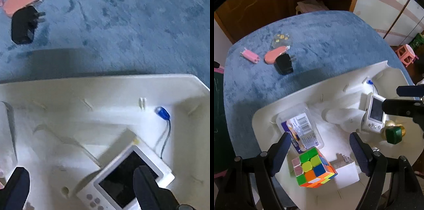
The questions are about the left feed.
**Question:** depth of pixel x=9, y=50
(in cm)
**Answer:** Estimated at 27.0 cm.

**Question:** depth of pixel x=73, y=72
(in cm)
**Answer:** Estimated at 24.2 cm.

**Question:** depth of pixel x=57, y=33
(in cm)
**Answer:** Estimated at 25.9 cm.

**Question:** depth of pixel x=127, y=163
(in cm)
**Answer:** Estimated at 18.6 cm.

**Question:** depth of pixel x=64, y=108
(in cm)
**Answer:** Estimated at 23.1 cm.

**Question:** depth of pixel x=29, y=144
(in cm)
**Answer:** Estimated at 23.4 cm.

